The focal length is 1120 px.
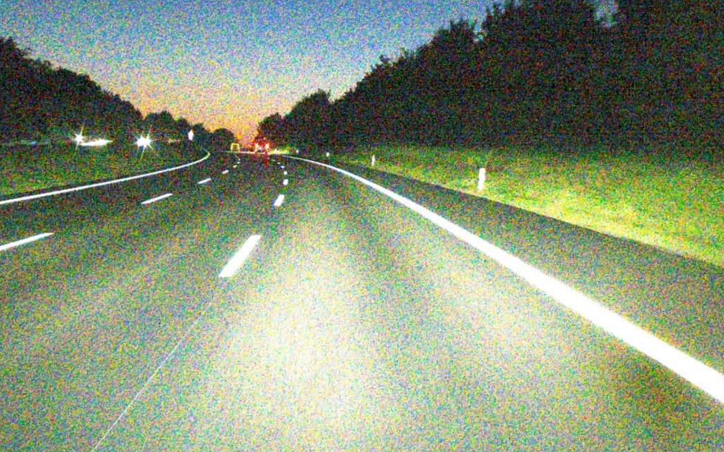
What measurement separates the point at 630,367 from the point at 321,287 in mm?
5269

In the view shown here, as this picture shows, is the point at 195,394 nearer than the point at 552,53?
Yes

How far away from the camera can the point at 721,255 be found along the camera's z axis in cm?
1739

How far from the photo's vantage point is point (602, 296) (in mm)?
12227

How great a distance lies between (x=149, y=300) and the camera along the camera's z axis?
1159 cm

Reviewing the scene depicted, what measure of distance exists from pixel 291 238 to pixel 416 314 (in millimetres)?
9017

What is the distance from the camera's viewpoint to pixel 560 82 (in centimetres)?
4683

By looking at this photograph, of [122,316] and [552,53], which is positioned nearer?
[122,316]

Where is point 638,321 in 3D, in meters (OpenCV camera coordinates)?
(2.54, 0.84, 10.36)

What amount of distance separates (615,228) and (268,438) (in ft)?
58.5

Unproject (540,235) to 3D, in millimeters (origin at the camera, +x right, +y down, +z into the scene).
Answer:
(3321, 159, 20950)

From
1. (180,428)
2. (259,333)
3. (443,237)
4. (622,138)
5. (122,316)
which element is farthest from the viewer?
(622,138)

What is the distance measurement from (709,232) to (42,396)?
15.8 metres

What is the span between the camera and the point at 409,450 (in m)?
5.91

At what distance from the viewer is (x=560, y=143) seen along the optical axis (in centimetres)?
4258

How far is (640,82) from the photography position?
32505 millimetres

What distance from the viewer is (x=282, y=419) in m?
6.62

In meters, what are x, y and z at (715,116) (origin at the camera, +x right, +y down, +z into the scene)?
(8.52, -2.52, 26.93)

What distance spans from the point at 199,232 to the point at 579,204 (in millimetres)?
11733

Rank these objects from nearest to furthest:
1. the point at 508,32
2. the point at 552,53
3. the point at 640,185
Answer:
the point at 640,185 → the point at 552,53 → the point at 508,32

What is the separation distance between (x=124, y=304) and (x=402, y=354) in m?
3.79

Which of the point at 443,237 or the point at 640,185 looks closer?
the point at 443,237

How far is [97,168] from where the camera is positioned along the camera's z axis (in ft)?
180
